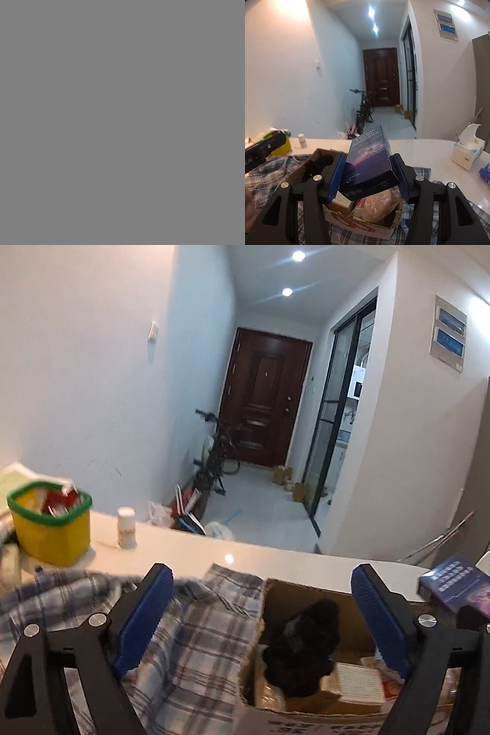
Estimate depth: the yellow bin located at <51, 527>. ~26.9 cm
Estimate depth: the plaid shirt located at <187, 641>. ~24.9 cm
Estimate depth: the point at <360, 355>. ~208.7 cm
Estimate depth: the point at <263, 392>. ~383.3 cm
